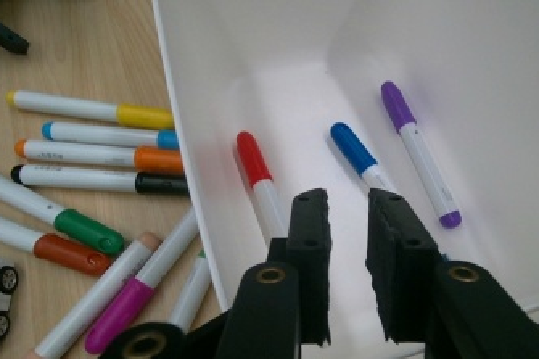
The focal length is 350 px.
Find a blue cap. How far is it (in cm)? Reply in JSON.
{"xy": [349, 145], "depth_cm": 27.3}
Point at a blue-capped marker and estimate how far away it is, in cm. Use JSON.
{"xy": [364, 165], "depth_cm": 26.8}
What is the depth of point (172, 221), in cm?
25.4
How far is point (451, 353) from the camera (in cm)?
6.7
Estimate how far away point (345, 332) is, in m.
0.230
